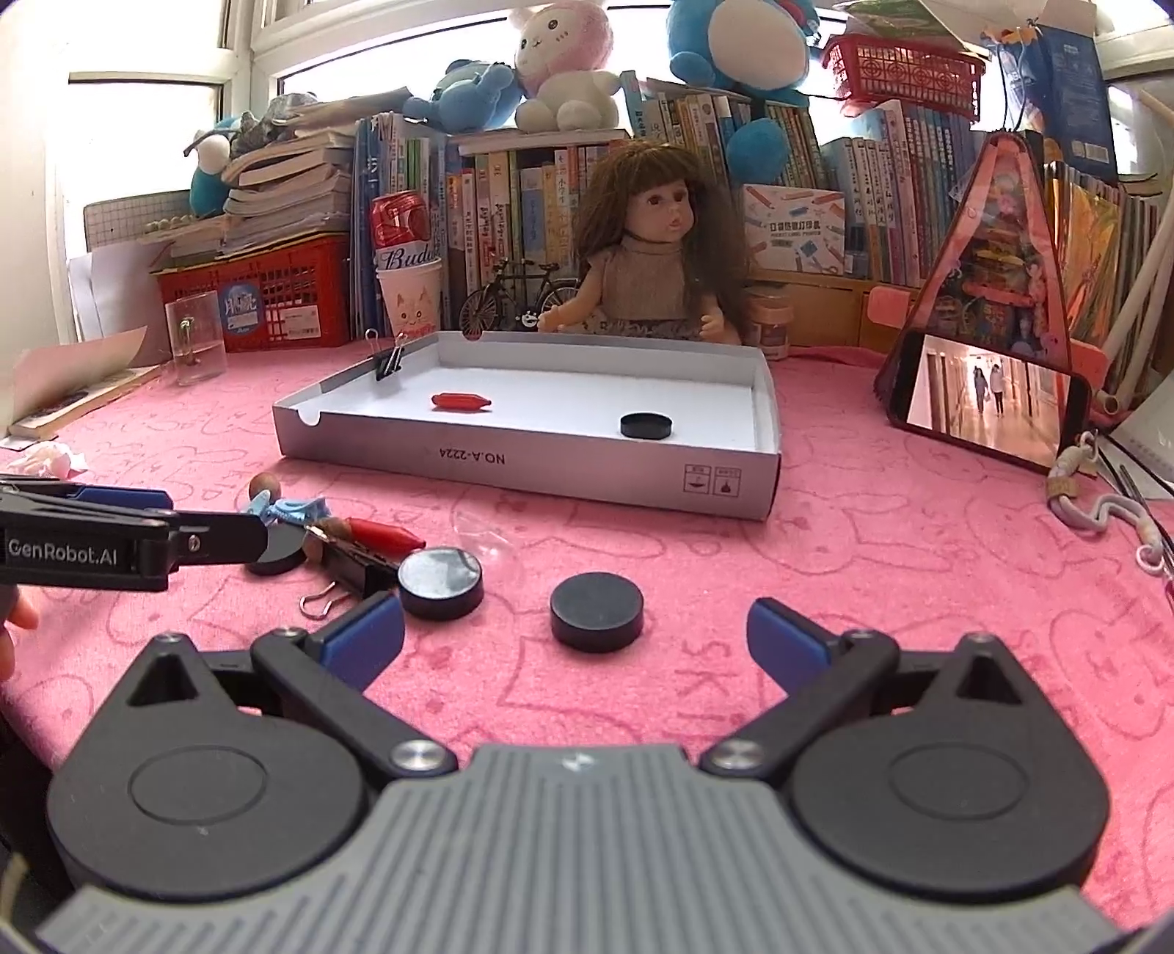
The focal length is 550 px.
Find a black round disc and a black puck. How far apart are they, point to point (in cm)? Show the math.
Black round disc: pixel (662, 425), depth ~ 34.9 cm
Black puck: pixel (596, 610), depth ~ 18.6 cm
Difference in the image plane ~ 9.0 cm
Depth difference = 34.9 - 18.6 = 16.3 cm
Total distance = sqrt(difference in the image plane**2 + depth difference**2) = sqrt(9.0**2 + 16.3**2) = 18.6 cm
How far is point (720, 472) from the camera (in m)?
0.25
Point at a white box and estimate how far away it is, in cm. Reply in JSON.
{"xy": [560, 392], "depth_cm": 43.4}
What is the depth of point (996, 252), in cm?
31.3
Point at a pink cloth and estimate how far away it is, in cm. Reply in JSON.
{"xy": [927, 541], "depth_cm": 23.2}
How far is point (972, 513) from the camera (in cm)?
25.2
